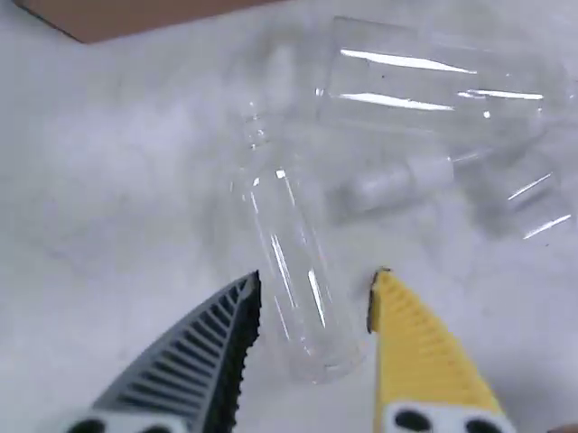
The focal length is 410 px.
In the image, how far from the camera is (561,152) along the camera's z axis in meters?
0.217

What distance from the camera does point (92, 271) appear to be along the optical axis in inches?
7.72

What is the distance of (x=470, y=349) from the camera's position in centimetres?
22.0

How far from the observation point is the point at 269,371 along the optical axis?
0.209 metres

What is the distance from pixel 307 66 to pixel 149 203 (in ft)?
0.336

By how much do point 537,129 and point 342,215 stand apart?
0.371ft

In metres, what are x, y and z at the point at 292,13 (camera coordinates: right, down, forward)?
(0.001, -0.100, 0.200)

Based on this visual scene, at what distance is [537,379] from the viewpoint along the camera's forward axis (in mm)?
225

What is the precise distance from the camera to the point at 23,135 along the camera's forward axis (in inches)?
7.47

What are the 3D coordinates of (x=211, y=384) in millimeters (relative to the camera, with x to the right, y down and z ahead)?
(-16, 35, 86)

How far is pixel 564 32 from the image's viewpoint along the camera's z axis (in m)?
0.213

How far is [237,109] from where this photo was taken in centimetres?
19.9

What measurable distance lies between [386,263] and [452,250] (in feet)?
0.116

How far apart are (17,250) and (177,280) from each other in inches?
2.95

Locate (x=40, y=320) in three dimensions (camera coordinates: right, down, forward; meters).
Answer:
(-0.119, 0.049, 0.195)

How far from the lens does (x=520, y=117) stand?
213 millimetres

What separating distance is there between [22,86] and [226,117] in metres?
0.094

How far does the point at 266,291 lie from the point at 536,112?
0.554 feet
